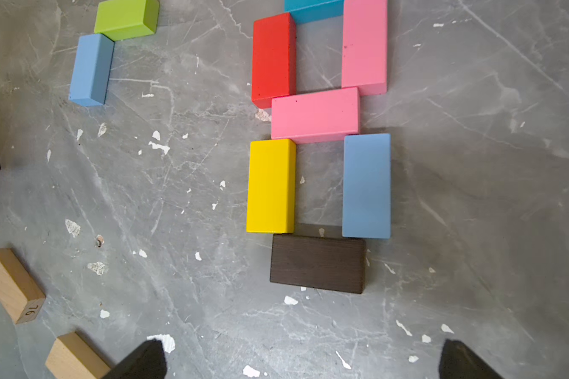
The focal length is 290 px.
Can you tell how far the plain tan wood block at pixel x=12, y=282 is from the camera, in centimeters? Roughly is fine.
26 cm.
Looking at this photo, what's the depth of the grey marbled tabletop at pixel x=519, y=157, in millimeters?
166 mm.
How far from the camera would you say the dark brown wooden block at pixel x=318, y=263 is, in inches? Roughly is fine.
7 in.
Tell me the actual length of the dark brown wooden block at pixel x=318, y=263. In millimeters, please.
58 mm.
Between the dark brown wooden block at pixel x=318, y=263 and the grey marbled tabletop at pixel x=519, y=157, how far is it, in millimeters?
130 mm.
